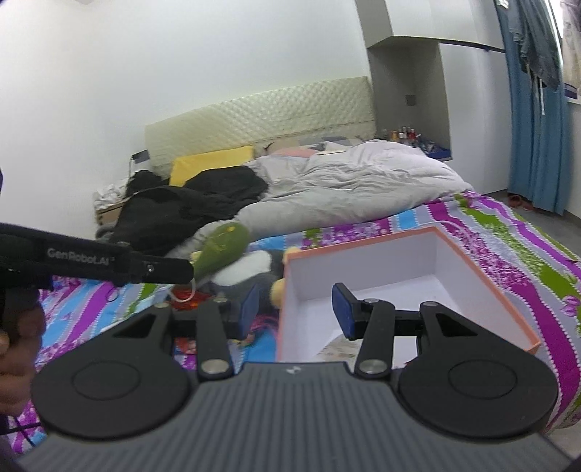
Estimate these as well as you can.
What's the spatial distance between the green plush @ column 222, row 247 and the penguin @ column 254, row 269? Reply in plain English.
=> About 0.09 m.
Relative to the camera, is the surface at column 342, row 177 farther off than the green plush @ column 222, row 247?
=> Yes
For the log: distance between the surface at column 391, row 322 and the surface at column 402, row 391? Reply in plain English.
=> 0.03 m or so.
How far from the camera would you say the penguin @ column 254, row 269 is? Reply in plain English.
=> Depth: 0.53 m.
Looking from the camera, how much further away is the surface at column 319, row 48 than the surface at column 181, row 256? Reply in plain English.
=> I'd say 1.02 m.
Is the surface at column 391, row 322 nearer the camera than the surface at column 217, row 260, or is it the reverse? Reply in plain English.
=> The surface at column 391, row 322 is in front.
